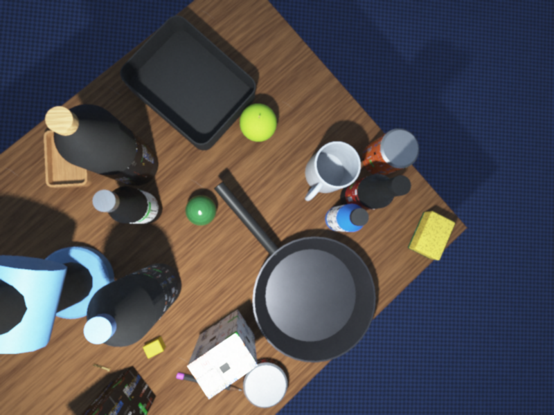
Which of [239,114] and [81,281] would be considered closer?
[81,281]

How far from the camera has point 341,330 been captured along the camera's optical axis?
750 mm

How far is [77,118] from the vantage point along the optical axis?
1.455 ft

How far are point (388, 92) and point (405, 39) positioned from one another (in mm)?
242

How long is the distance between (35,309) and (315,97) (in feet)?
2.016

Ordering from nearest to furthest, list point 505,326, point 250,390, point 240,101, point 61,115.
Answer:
point 61,115, point 250,390, point 240,101, point 505,326

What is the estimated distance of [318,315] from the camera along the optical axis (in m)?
0.751

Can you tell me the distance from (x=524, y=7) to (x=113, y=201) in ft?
6.356

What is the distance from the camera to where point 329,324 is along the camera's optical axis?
75.2 centimetres

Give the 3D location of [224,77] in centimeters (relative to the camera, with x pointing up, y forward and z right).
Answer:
(26.8, 75.7, -10.9)

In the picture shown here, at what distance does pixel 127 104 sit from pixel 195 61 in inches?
6.45

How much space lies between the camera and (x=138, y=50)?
0.693m

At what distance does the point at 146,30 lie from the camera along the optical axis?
146.6 centimetres

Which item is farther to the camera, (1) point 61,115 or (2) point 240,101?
(2) point 240,101

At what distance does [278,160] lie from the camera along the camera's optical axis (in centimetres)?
76.3

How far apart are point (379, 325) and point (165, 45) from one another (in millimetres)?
1275

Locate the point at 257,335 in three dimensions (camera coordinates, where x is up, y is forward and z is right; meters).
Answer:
(-0.258, 0.741, -0.040)

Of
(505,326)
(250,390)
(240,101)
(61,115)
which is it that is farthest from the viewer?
(505,326)

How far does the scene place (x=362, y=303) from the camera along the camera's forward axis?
74.4 cm

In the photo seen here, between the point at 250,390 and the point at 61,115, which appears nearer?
the point at 61,115

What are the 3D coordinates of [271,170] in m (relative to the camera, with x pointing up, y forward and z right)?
(0.076, 0.761, -0.011)

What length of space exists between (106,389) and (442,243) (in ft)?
2.282

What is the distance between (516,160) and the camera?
158.9cm
